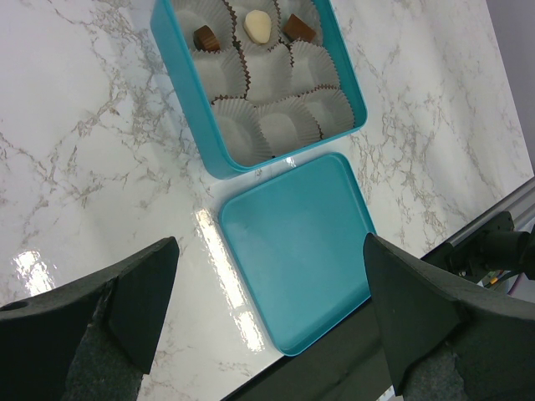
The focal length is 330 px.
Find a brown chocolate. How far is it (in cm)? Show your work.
Pixel: (296, 29)
Opposite edges: (287, 22), (310, 41)
Span in pixels = sqrt((310 - 287)^2 + (41 - 22)^2) = 30 px
Actual span ≈ 3.4 cm
Depth = focal length * actual span / span in pixels = 330 * 3.4 / 30 = 37.4 cm
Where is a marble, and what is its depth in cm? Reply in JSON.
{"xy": [104, 177], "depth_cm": 28.9}
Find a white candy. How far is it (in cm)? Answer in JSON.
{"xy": [257, 25], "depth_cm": 35.3}
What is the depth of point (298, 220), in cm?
38.4
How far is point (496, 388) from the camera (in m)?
0.07
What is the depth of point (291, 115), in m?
0.38
